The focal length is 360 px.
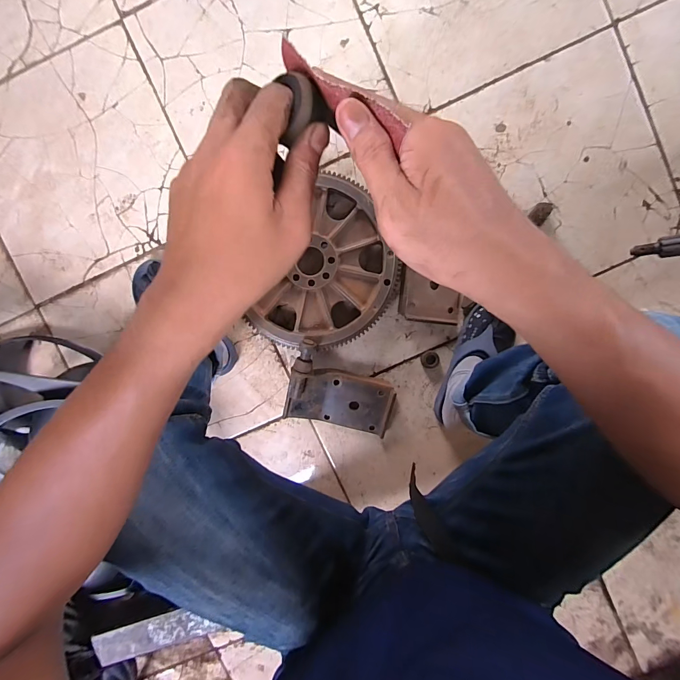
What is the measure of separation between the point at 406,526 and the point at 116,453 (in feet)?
1.206

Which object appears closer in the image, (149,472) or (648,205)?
(149,472)

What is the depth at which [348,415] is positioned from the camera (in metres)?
0.702

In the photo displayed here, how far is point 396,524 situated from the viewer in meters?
0.450

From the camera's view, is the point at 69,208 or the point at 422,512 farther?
the point at 69,208

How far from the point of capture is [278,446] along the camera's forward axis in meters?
0.720

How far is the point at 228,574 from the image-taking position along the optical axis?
0.942 ft

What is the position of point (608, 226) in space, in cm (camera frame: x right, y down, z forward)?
(50.6, -21.3, 67.0)

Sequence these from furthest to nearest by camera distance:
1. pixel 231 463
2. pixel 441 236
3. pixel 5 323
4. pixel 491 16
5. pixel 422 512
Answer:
pixel 5 323 → pixel 491 16 → pixel 422 512 → pixel 231 463 → pixel 441 236

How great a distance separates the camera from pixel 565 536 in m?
0.316

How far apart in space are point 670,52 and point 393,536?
0.942 m

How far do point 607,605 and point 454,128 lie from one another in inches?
38.10

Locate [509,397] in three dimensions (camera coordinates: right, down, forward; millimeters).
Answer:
(188, 64, 394)

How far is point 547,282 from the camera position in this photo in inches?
6.88

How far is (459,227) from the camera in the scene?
16.9 centimetres

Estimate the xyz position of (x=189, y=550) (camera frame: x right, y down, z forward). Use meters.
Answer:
(-0.112, 0.156, 0.264)

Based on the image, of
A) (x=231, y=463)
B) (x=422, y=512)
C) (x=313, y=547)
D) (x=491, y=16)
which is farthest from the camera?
(x=491, y=16)

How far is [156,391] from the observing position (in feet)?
0.611

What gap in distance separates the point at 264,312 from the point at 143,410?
19.03 inches

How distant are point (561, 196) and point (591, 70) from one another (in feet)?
0.718

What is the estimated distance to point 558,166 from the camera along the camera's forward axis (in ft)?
2.173

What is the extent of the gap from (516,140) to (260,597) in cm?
79.7

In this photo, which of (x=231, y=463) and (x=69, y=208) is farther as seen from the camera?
(x=69, y=208)
